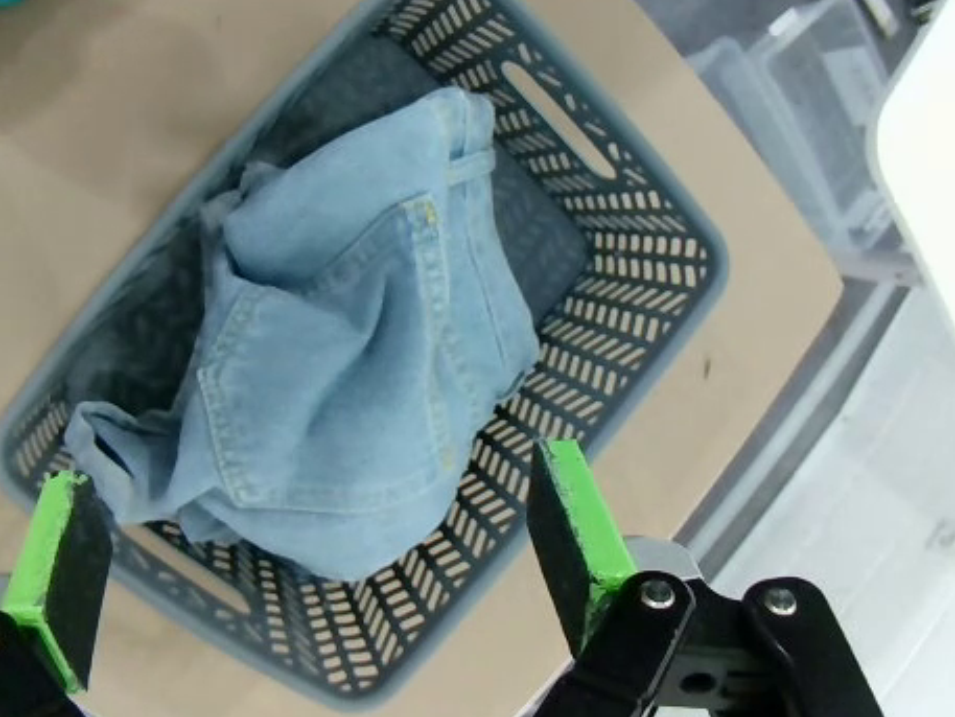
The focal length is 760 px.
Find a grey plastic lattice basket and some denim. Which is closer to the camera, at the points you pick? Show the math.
Grey plastic lattice basket: pixel (341, 640), depth: about 36.7 cm
Denim: pixel (368, 327), depth: about 30.8 cm
Comparison: 30.8 < 36.7
Closer: denim
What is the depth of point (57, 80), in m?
0.363
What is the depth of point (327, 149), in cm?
30.6
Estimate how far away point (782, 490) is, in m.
1.621
